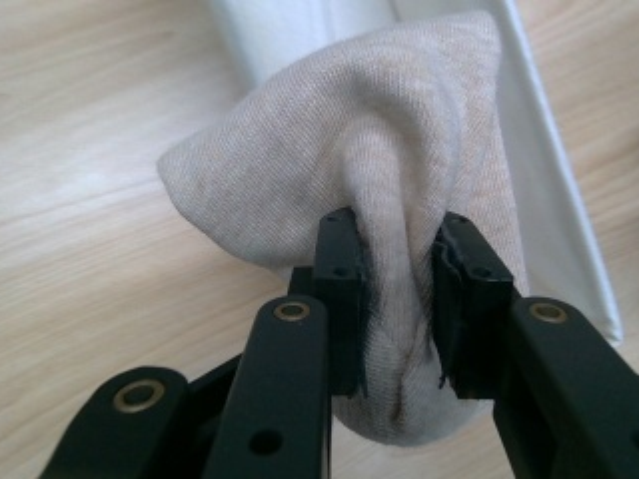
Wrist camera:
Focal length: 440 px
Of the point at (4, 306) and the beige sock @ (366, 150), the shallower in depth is the beige sock @ (366, 150).
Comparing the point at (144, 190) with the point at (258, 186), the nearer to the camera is the point at (258, 186).
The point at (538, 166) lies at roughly 7.3 inches from the camera.
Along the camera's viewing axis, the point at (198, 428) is 2.6 inches out.
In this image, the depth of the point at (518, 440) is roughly 2.7 inches.
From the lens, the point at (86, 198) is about 9.6 inches away.
